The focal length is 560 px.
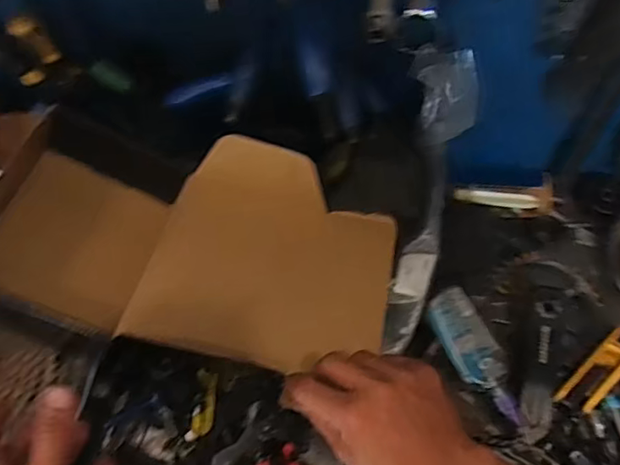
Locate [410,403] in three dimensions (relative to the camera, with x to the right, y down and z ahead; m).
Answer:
(0.070, 0.120, 0.390)

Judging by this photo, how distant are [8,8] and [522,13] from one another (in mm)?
536

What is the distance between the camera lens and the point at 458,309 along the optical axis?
0.59 metres

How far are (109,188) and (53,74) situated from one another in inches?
6.14

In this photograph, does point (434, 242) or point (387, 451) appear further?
point (434, 242)

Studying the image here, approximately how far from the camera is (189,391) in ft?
1.83

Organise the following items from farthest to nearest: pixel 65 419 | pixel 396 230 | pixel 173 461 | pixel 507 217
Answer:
pixel 507 217, pixel 396 230, pixel 173 461, pixel 65 419

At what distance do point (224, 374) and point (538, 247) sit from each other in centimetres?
42.3

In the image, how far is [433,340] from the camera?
0.59 metres

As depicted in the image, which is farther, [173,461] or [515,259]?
[515,259]

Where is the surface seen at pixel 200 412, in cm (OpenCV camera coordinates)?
(-10.8, 17.6, 54.7)

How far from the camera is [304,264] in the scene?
1.924 ft

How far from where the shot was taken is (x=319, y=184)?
1.958ft

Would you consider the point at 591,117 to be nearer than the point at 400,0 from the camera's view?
No

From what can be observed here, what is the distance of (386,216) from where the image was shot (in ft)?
1.97

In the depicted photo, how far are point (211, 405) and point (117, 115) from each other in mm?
380

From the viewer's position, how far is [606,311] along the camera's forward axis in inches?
26.06

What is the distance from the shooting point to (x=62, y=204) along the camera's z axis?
602mm

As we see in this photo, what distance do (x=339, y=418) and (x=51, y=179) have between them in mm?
412

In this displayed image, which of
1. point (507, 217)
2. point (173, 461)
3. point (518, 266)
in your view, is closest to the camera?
point (173, 461)

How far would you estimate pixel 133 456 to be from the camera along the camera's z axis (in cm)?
54.7

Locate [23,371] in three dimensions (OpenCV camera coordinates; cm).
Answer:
(-26.7, 13.0, 52.0)

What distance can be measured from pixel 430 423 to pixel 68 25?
0.57m
